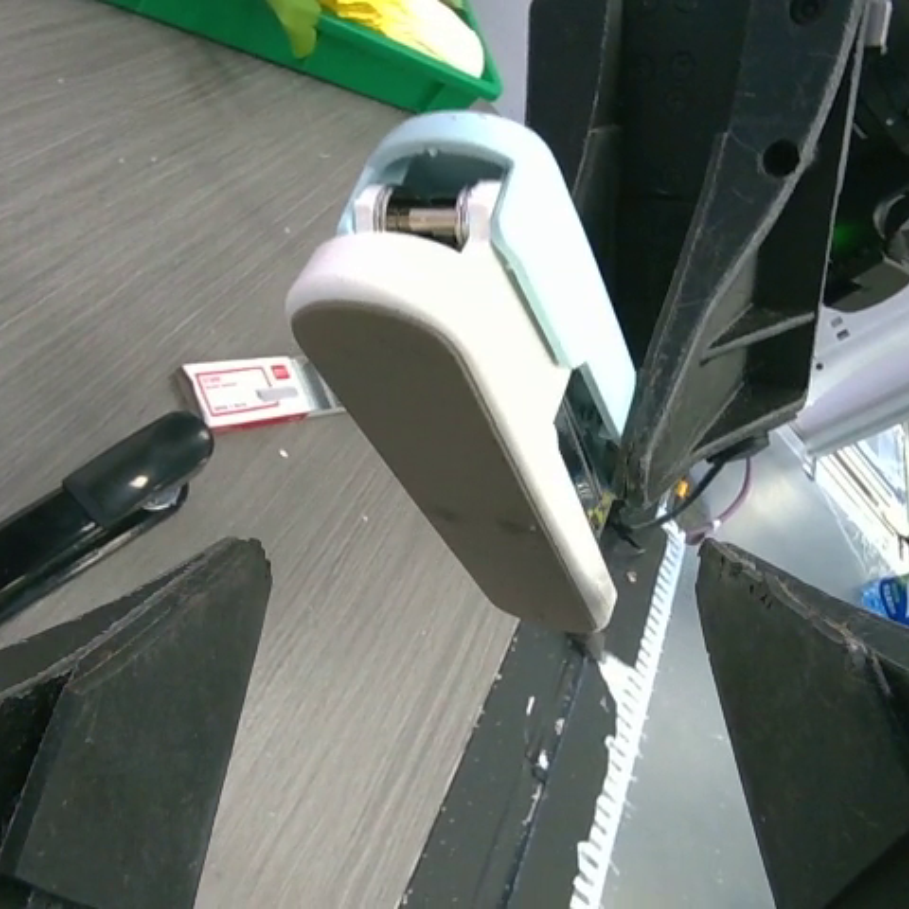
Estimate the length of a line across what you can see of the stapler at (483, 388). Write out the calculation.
Physical span: about 4.6 cm
Endpoints: (385, 461), (608, 297)
Apparent span = sqrt((608 - 385)^2 + (461 - 297)^2) = 277 px
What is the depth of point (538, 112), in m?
0.184
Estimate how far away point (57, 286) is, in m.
0.385
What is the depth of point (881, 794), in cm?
7.9
